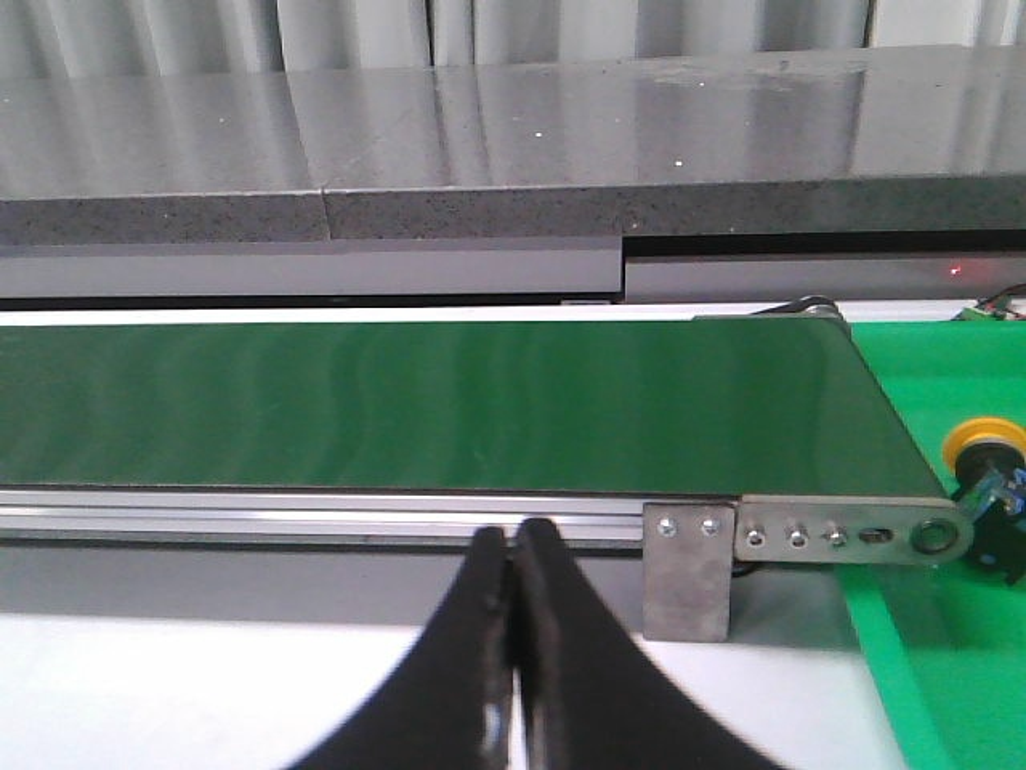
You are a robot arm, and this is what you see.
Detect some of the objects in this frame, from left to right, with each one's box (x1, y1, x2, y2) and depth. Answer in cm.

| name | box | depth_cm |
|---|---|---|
| green conveyor belt | [0, 316, 943, 497] | 34.8 |
| metal bracket | [643, 504, 736, 642] | 30.1 |
| metal bracket | [734, 496, 973, 566] | 29.1 |
| green conveyor belt | [840, 322, 1026, 770] | 31.1 |

